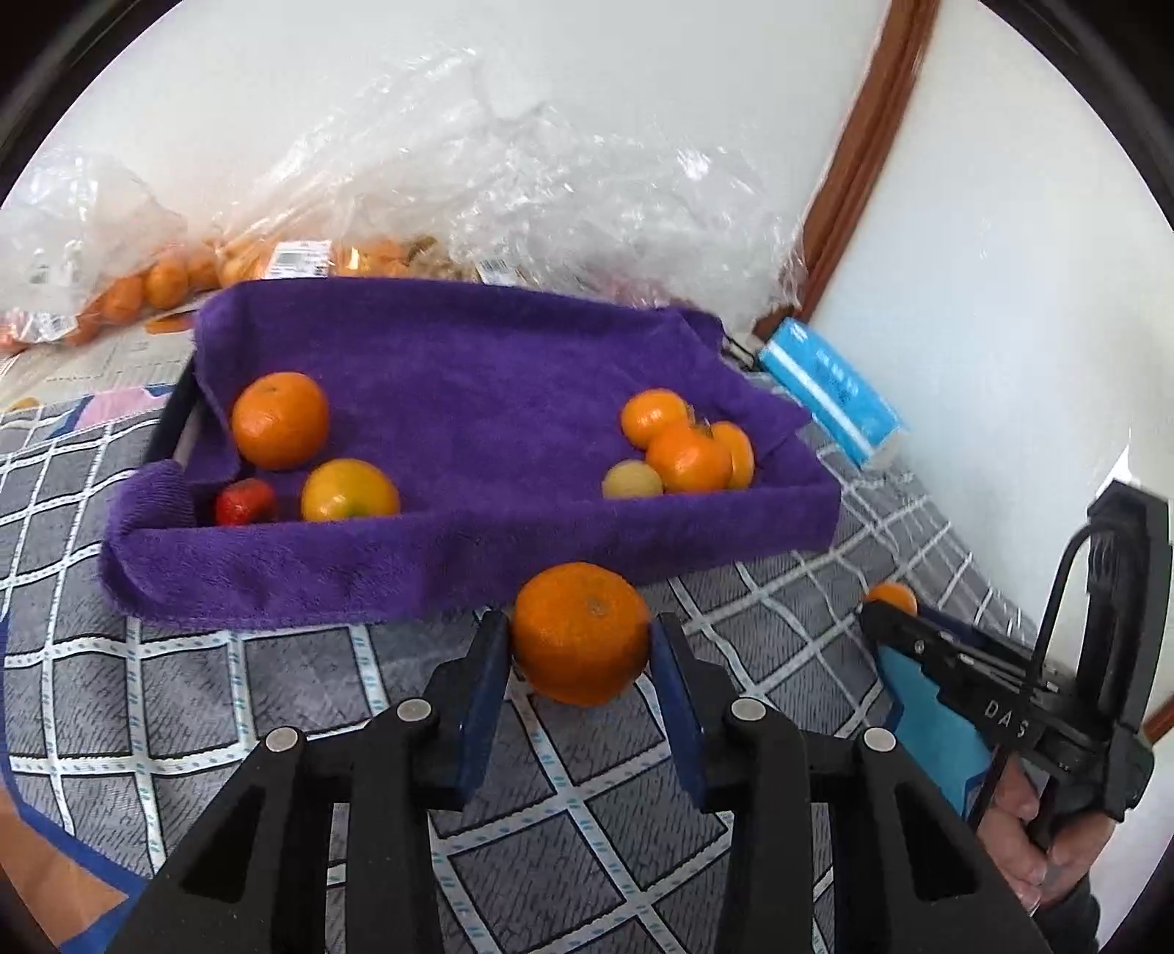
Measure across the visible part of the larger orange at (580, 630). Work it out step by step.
Physical span ≈ 3.9 cm
Opposite edges: (578, 704), (582, 563)
Apparent span = √((582 − 578)² + (704 − 563)²) = 141 px
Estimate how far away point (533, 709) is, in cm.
12.8
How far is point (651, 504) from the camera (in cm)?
15.8
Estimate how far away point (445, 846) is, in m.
0.089
